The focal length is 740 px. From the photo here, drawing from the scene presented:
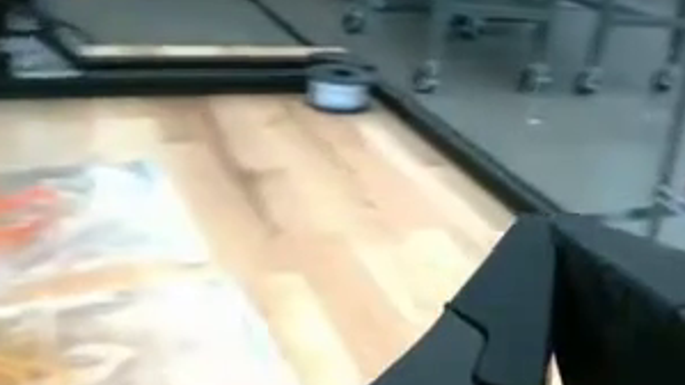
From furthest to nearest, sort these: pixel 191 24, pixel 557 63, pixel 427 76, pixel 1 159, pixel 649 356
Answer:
pixel 557 63 → pixel 191 24 → pixel 427 76 → pixel 1 159 → pixel 649 356

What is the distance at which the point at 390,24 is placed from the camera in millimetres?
4145

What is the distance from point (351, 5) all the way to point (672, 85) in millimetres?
1853

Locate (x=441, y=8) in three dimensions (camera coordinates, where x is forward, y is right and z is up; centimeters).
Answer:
(335.9, 45.5, 85.3)

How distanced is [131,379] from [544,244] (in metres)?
0.317

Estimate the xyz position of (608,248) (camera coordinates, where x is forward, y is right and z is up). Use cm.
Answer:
(8.7, 3.2, -0.7)

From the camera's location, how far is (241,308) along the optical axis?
43.1 cm

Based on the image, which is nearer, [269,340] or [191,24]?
[269,340]

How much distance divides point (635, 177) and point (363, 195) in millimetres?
2248

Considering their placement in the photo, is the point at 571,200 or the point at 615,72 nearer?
the point at 571,200

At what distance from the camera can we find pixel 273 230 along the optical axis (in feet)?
1.681

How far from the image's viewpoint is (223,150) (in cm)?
63.2

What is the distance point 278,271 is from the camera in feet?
1.534

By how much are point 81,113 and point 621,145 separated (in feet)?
8.513

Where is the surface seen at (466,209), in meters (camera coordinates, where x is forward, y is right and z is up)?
(0.562, 0.095, -0.013)

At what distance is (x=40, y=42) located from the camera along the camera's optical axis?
76.7cm

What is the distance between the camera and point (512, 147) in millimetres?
2756

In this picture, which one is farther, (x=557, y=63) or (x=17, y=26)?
(x=557, y=63)

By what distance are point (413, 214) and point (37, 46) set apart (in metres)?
0.432

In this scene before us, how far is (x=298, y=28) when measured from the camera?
3.876 metres

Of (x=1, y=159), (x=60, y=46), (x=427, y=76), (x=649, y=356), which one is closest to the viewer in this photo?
(x=649, y=356)

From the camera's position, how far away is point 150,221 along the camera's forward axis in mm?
514

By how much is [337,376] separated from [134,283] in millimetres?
136
